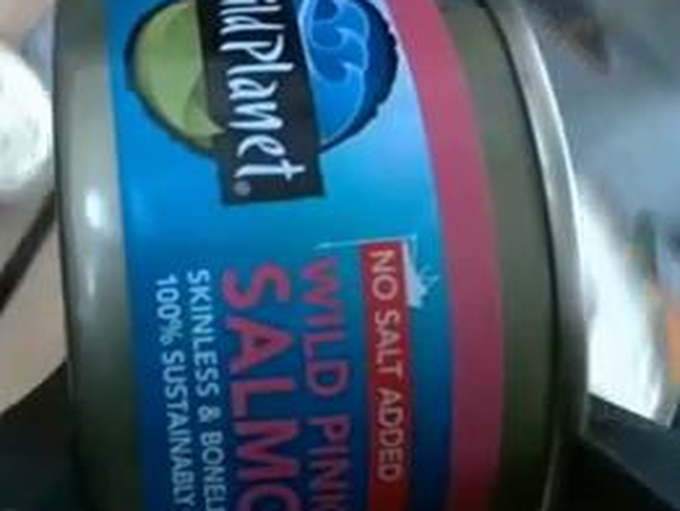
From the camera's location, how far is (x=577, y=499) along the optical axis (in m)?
0.081

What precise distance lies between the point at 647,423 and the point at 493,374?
1.8 centimetres

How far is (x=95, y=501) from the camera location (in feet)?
0.252

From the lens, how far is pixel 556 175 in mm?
79

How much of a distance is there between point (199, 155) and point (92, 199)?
0.010 metres

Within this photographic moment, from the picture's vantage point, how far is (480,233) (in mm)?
77

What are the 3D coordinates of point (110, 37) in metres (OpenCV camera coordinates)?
(-0.023, -0.022, 0.081)

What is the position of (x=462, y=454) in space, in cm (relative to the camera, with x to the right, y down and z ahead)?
(1.1, 1.8, 8.0)

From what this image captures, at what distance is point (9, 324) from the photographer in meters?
0.403

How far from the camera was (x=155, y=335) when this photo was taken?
72 mm

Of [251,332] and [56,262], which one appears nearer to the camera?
[251,332]

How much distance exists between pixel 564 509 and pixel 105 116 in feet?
0.185

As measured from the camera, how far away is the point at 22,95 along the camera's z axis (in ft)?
1.335

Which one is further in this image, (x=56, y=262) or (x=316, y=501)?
(x=56, y=262)

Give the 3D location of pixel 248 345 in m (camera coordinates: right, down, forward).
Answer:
(-0.008, 0.008, 0.073)

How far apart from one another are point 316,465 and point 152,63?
40 mm

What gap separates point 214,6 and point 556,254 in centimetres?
4.0

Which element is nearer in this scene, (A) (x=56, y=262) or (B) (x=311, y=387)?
(B) (x=311, y=387)

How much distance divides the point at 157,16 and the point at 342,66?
0.019 meters

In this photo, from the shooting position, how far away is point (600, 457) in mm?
78

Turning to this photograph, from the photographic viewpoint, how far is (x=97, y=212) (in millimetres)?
73
